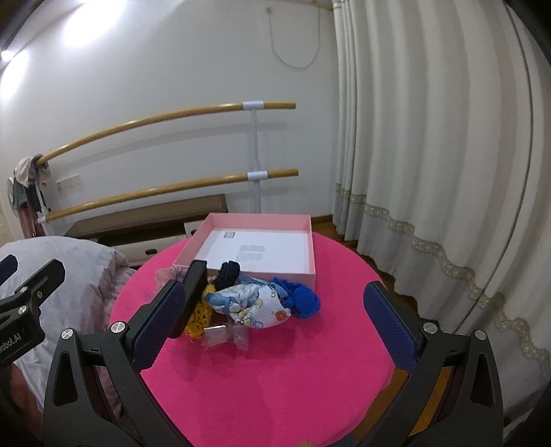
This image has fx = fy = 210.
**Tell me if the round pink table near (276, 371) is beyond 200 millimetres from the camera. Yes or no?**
Yes.

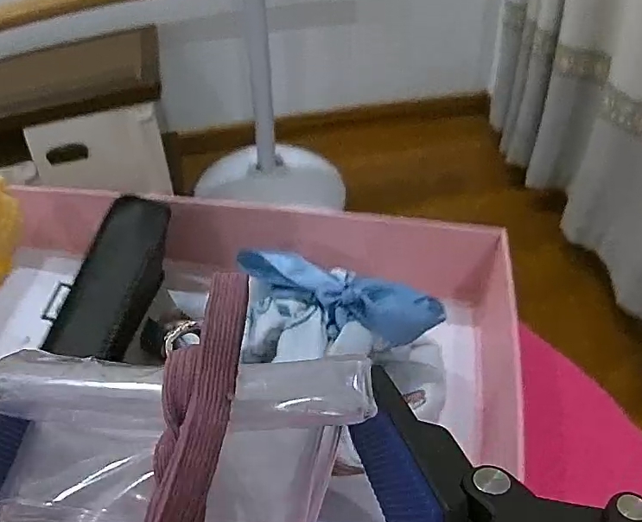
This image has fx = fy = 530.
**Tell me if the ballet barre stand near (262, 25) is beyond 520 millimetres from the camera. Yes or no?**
Yes.

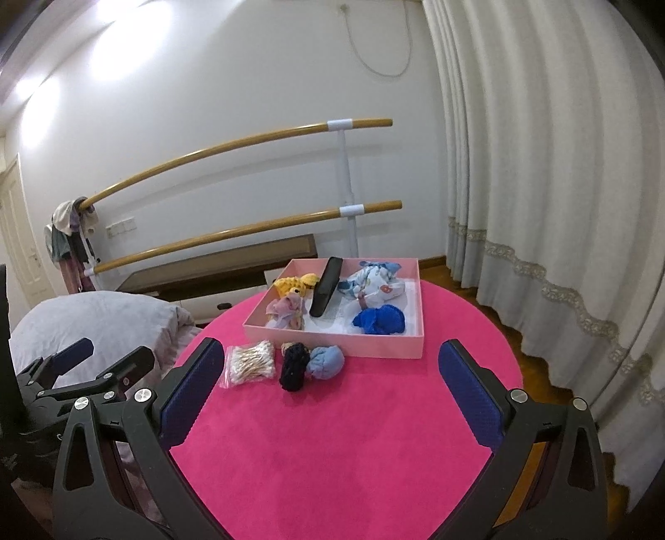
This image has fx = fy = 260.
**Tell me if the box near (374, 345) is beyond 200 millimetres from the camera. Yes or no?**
Yes.

